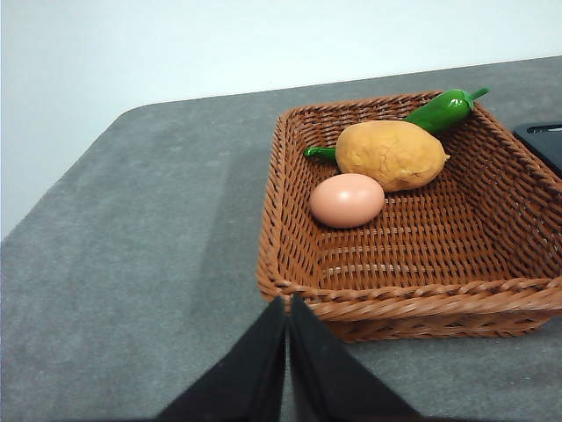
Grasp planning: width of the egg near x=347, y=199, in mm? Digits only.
42
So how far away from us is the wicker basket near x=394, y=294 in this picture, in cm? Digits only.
19.4
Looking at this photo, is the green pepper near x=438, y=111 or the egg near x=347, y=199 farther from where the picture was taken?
green pepper
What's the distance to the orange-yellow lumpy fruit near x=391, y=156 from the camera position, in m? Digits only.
0.326
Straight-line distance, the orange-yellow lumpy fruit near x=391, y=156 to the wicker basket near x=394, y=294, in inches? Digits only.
6.3
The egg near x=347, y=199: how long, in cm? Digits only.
6.0
